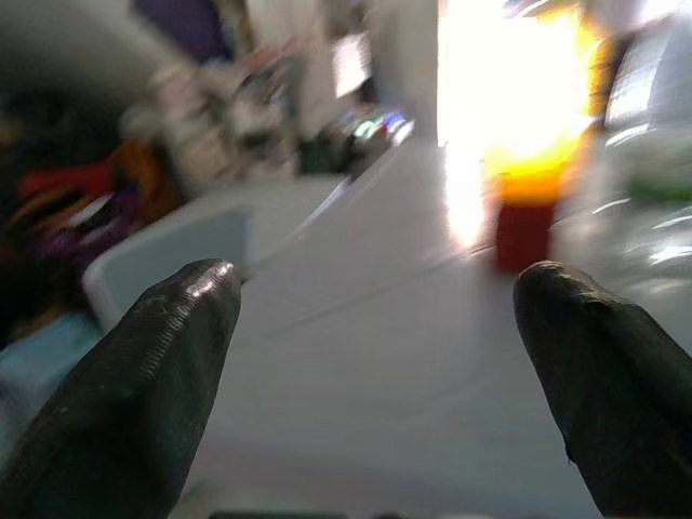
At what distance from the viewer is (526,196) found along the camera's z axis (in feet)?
1.020

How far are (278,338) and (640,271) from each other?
0.895ft

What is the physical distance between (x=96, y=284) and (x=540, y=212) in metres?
0.738

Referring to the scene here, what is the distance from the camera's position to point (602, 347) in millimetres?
69

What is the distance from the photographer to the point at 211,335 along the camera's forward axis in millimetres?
82

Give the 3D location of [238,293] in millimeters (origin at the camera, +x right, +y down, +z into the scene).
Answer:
(-26, 8, 105)

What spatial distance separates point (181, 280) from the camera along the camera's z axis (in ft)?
0.272

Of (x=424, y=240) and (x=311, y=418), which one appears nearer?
(x=311, y=418)

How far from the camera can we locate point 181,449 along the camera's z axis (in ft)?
0.231

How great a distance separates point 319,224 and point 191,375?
0.429 m

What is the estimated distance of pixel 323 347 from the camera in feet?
0.935

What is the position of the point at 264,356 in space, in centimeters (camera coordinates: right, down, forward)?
(-5.4, 6.2, 28.1)

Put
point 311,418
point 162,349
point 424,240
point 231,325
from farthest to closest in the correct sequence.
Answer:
point 424,240 > point 311,418 > point 231,325 > point 162,349

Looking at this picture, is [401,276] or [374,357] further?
[401,276]

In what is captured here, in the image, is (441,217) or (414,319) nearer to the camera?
(414,319)

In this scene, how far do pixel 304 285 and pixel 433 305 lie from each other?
0.108 meters

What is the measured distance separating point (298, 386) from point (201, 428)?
177mm

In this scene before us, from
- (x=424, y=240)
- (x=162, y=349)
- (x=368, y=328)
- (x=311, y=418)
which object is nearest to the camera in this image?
(x=162, y=349)

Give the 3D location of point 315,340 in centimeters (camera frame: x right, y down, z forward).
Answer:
(-2.3, 5.4, 29.3)

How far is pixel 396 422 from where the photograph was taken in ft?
0.730

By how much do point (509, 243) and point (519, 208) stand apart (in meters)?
0.028

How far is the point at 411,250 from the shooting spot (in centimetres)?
41.2

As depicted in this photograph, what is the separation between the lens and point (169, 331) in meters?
0.067
